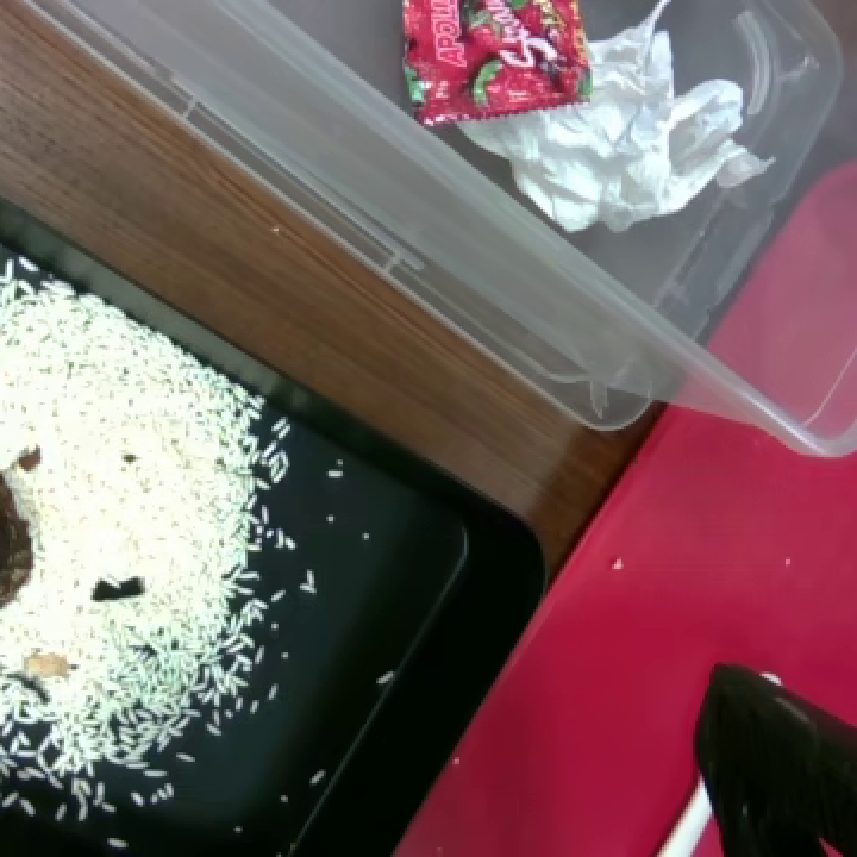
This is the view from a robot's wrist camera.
Hey, is the tissue within 4 in of your fingertips right now?
(1) No (2) Yes
Answer: 1
